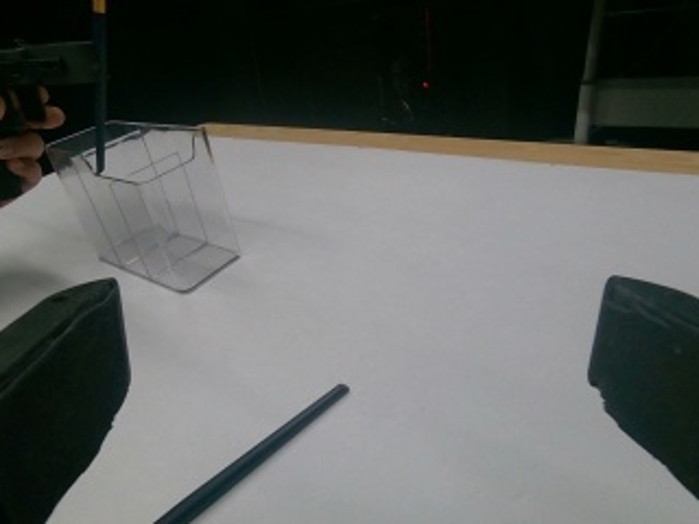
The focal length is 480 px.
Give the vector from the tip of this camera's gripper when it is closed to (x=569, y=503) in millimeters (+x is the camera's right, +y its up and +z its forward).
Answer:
(82, -84, 71)

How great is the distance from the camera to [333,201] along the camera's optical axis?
42.7 cm

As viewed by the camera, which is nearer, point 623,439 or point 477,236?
point 623,439

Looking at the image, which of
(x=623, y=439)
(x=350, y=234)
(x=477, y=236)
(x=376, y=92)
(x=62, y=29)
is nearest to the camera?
(x=623, y=439)

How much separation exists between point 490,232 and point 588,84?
1.467 m

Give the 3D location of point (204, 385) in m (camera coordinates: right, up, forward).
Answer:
(-0.080, -0.068, 0.254)

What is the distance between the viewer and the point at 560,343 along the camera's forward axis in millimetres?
253

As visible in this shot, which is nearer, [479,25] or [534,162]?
[534,162]

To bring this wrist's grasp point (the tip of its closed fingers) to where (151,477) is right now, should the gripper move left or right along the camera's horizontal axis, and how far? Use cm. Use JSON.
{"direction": "left", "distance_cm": 9.0}

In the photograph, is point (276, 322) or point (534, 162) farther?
point (534, 162)

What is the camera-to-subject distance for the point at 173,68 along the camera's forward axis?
1.376 m

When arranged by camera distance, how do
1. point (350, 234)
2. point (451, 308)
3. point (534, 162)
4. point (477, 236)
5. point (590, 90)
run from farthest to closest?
point (590, 90), point (534, 162), point (350, 234), point (477, 236), point (451, 308)

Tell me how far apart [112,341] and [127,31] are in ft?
4.641

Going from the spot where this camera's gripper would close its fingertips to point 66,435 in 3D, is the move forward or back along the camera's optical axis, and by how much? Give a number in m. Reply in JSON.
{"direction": "back", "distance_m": 0.051}

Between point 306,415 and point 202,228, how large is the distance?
0.166 metres

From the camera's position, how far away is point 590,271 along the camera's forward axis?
0.982ft

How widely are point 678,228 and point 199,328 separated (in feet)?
1.047

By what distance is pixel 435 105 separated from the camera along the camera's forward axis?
2097 millimetres

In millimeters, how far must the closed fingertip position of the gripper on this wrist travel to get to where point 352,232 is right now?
266

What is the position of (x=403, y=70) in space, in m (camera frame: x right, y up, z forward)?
(0.220, 0.801, 2.007)

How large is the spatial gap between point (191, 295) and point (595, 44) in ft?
5.234

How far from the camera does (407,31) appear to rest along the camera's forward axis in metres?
1.989

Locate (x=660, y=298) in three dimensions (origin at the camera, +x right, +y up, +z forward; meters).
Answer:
(0.048, -0.006, 0.076)

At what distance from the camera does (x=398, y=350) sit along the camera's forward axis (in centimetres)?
26.1

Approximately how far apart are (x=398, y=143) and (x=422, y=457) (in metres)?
0.448

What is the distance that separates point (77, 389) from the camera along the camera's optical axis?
0.064 metres

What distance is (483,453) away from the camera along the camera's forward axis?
0.671 ft
